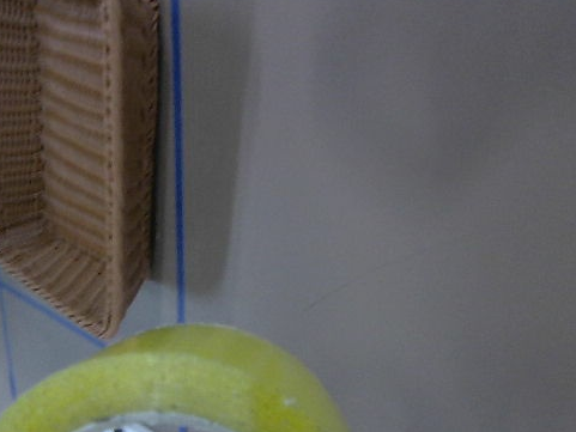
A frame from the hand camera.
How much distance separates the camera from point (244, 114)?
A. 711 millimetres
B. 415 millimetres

B.

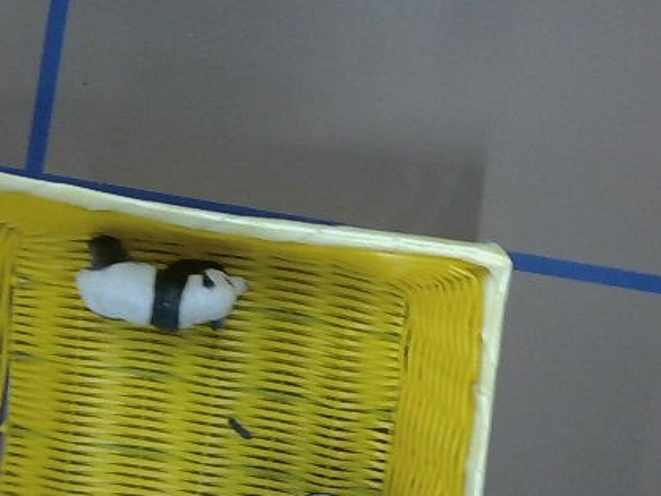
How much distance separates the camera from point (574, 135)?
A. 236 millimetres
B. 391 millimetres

B.

